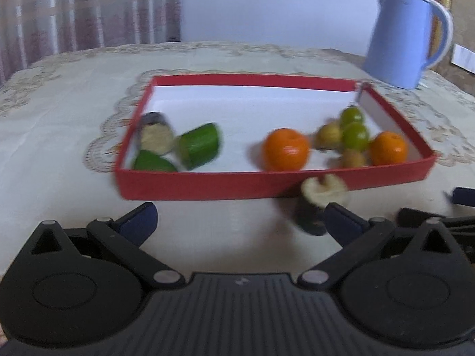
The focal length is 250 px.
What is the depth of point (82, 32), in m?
0.759
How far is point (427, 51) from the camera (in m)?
0.457
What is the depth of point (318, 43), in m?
1.086
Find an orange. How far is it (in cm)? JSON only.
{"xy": [285, 149], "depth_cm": 21.1}
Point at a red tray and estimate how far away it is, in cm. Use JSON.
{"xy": [138, 185], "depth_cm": 17.8}
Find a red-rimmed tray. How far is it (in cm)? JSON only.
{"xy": [223, 184], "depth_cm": 18.3}
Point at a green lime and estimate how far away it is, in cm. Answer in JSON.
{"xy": [354, 133], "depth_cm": 24.7}
